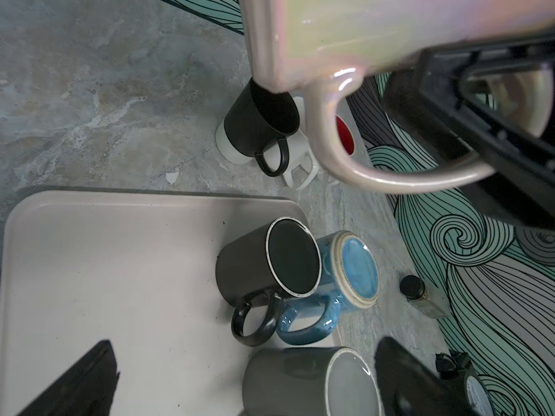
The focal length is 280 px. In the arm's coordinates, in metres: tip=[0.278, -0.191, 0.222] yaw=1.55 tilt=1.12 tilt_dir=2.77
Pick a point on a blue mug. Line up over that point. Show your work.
Blue mug: pixel (346, 291)
Going straight down, the gripper lands at: (106, 360)
Gap right in the image ≈ 0.204 m
Gap up in the image ≈ 0.057 m
Image right, in the arm's axes = (cos(yaw), sin(yaw)) = (cos(1.55), sin(1.55)) = (0.021, 1.000)
Image up, in the arm's axes = (-sin(yaw), cos(yaw)) = (-1.000, 0.021)
Move = gap right × image right + gap up × image up = 0.204 × (0.021, 1.000) + 0.057 × (-1.000, 0.021) = (-0.053, 0.205) m
Goal = tip + move = (0.278, -0.191) + (-0.053, 0.205) = (0.225, 0.014) m
Length of the move = √((-0.053)² + 0.205²) = 0.212 m
Lined up already (within 0.02 m)? 0.212 ≥ 0.02, so no
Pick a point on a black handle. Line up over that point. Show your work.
Black handle: pixel (265, 331)
Going straight down, the gripper lands at: (106, 360)
Gap right in the image ≈ 0.124 m
Gap up in the image ≈ 0.022 m
Image right, in the arm's axes = (cos(yaw), sin(yaw)) = (cos(1.55), sin(1.55)) = (0.021, 1.000)
Image up, in the arm's axes = (-sin(yaw), cos(yaw)) = (-1.000, 0.021)
Move = gap right × image right + gap up × image up = 0.124 × (0.021, 1.000) + 0.022 × (-1.000, 0.021) = (-0.019, 0.124) m
Goal = tip + move = (0.278, -0.191) + (-0.019, 0.124) = (0.259, -0.067) m
Length of the move = √((-0.019)² + 0.124²) = 0.125 m
Lined up already (within 0.02 m)? 0.125 ≥ 0.02, so no
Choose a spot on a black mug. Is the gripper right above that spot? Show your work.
Black mug: pixel (268, 265)
Going straight down, the gripper lands at: (106, 360)
Gap right in the image ≈ 0.112 m
Gap up in the image ≈ 0.073 m
Image right, in the arm's axes = (cos(yaw), sin(yaw)) = (cos(1.55), sin(1.55)) = (0.021, 1.000)
Image up, in the arm's axes = (-sin(yaw), cos(yaw)) = (-1.000, 0.021)
Move = gap right × image right + gap up × image up = 0.112 × (0.021, 1.000) + 0.073 × (-1.000, 0.021) = (-0.071, 0.114) m
Goal = tip + move = (0.278, -0.191) + (-0.071, 0.114) = (0.207, -0.077) m
Length of the move = √((-0.071)² + 0.114²) = 0.134 m
Lined up (within 0.02 m)? 0.134 ≥ 0.02, so no
